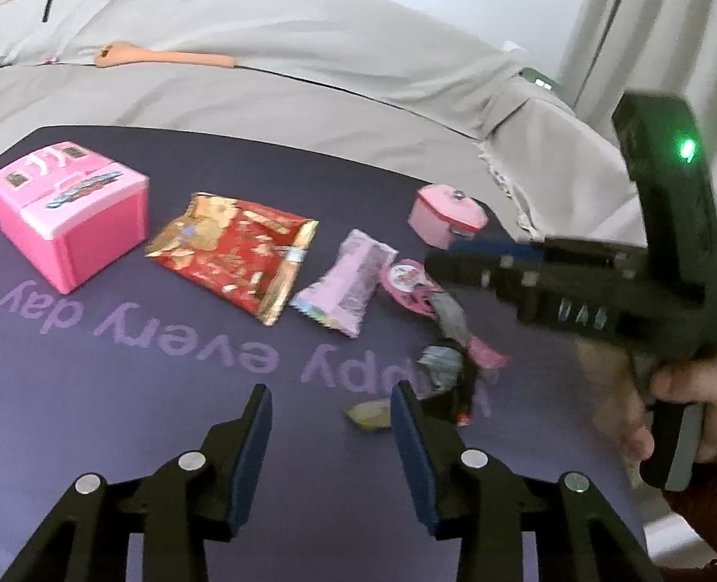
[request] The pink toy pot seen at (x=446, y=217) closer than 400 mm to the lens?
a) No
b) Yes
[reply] b) Yes
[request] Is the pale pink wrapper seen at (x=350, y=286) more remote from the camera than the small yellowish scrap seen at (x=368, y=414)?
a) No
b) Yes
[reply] b) Yes
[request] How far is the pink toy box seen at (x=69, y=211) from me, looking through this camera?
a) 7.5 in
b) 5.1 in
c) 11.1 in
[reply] b) 5.1 in
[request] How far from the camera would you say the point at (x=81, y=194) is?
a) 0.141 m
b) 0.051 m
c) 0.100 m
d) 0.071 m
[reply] a) 0.141 m
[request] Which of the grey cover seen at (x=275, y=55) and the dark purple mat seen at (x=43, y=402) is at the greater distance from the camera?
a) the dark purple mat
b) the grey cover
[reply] b) the grey cover
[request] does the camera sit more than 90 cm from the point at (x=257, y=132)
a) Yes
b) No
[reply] b) No
